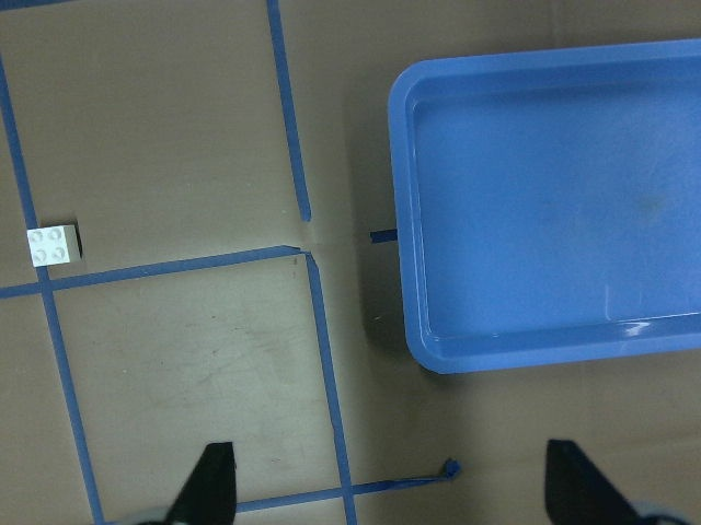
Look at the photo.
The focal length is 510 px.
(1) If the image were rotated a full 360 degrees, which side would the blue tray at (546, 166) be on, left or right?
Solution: right
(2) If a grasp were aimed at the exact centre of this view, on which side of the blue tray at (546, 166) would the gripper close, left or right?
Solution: left
